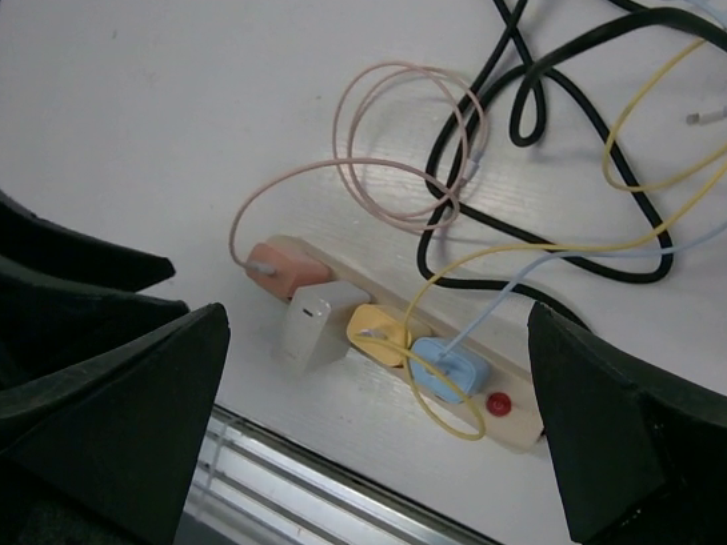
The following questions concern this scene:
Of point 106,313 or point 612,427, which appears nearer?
point 612,427

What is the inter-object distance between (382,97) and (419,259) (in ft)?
0.474

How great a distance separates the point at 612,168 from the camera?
0.345m

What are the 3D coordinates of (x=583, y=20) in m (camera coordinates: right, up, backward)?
(0.157, 0.181, -0.359)

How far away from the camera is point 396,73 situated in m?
0.419

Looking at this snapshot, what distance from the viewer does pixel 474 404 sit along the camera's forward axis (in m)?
0.348

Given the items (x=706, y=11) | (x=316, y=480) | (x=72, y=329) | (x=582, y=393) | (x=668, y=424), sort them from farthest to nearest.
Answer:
(x=316, y=480)
(x=706, y=11)
(x=72, y=329)
(x=582, y=393)
(x=668, y=424)

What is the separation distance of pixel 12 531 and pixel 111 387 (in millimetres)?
26

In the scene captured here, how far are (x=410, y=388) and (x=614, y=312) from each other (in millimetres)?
156

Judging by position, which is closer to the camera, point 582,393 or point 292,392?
point 582,393

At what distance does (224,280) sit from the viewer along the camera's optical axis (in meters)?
0.482

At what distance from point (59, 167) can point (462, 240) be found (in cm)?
46.9

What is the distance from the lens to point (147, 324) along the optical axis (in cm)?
28.9

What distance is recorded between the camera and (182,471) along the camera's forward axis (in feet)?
0.410

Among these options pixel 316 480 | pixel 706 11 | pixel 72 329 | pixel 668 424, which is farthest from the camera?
pixel 316 480

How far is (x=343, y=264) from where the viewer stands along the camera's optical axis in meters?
0.425

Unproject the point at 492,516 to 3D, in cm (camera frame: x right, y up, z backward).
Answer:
(9.1, -17.1, -36.7)

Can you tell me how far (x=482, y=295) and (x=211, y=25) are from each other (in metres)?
0.373

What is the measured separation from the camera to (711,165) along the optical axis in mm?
320

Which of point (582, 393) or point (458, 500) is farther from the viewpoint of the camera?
point (458, 500)

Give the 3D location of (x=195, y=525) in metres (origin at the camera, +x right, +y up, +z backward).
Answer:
(-0.148, -0.223, -0.476)

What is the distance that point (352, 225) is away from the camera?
430 mm

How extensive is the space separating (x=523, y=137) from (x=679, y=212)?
0.372ft
